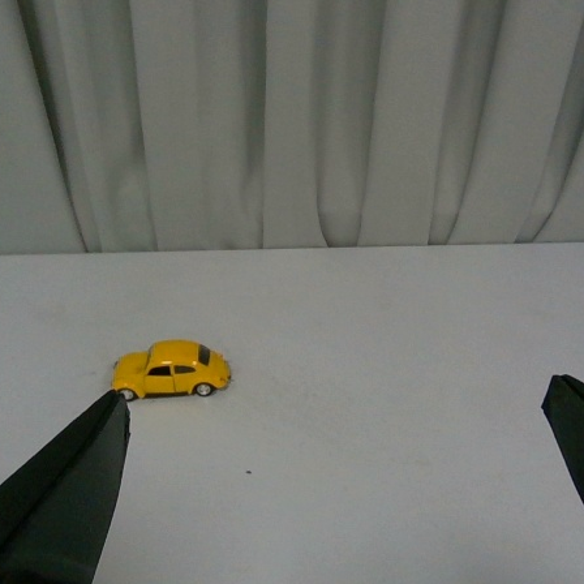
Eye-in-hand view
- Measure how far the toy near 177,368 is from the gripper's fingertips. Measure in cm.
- 35.3 centimeters
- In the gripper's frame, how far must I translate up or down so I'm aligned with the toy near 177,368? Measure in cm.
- down 21.6 centimeters
